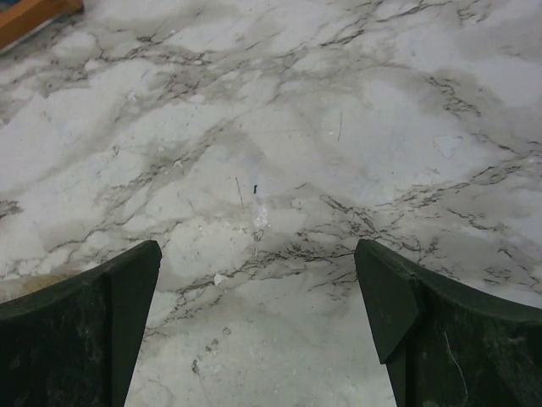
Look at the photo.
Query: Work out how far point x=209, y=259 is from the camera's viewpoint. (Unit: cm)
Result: 24.1 centimeters.
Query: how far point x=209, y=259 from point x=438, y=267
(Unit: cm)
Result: 15.3 centimeters.
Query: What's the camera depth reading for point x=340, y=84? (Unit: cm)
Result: 22.9 centimeters.
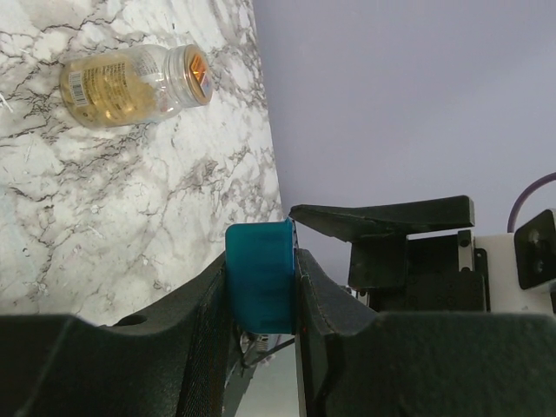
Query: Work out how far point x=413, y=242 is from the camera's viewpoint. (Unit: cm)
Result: 25.4 centimeters.
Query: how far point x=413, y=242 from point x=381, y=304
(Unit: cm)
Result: 5.1 centimeters.
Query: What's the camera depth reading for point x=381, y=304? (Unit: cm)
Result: 24.7 centimeters.
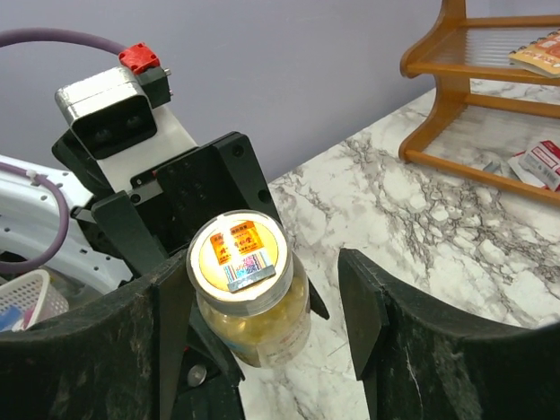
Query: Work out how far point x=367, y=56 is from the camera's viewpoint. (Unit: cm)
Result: 69.2 centimeters.
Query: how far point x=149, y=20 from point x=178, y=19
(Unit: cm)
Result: 4.4 centimeters.
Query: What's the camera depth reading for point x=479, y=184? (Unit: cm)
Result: 51.4 centimeters.
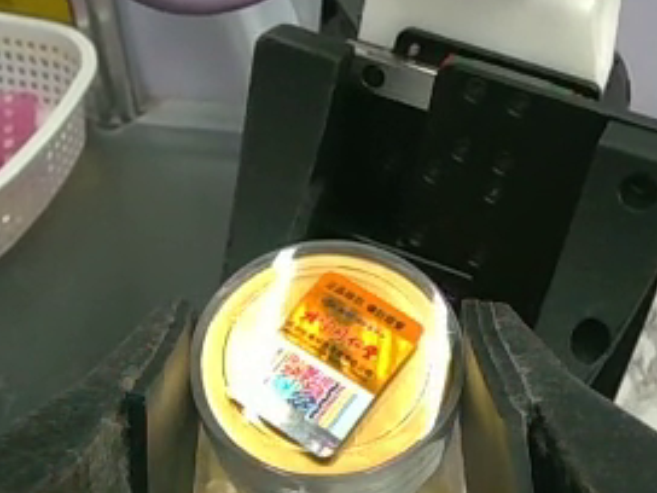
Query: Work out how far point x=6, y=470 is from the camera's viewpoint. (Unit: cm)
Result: 8.5 centimeters.
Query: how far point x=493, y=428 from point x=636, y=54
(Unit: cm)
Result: 67.9 centimeters.
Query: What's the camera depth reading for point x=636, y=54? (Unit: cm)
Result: 71.9 centimeters.
